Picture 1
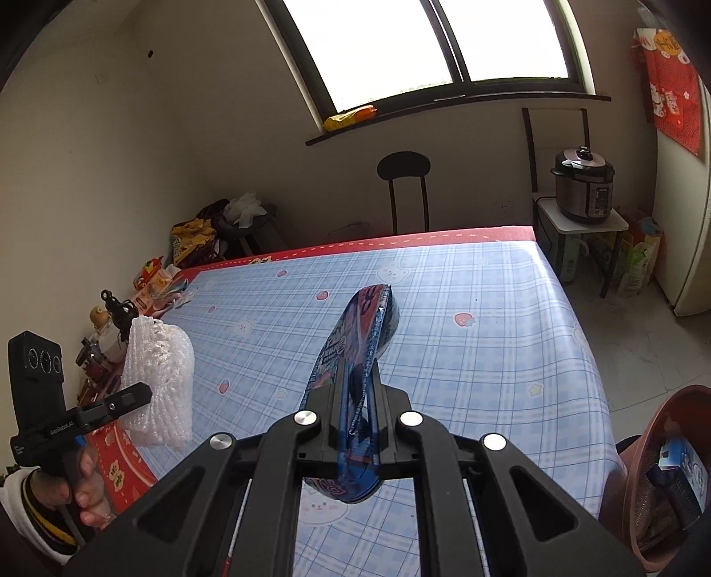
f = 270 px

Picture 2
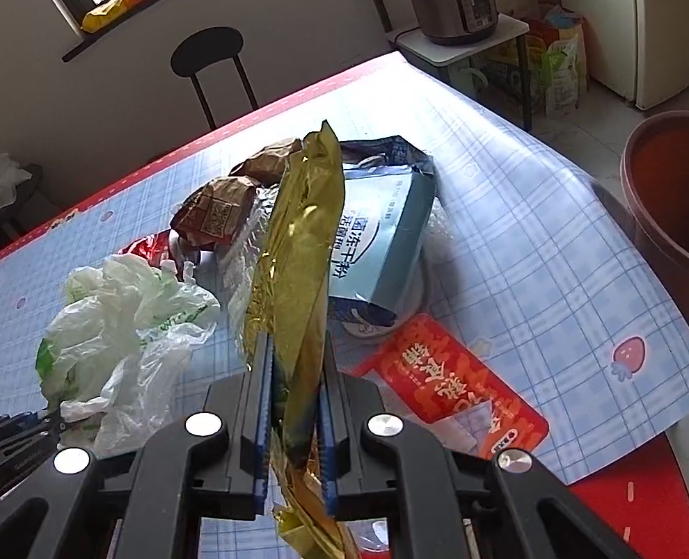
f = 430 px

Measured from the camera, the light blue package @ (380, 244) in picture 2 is 0.313 m away.
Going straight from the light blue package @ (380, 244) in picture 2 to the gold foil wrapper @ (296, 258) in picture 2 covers 0.212 m.
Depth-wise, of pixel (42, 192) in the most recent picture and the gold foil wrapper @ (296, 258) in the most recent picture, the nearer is the gold foil wrapper @ (296, 258) in the most recent picture.
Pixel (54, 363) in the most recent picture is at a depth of 0.277 m.
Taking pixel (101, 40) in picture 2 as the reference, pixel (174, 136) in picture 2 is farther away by 0.349 m.
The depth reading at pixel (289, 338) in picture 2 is 0.101 m.
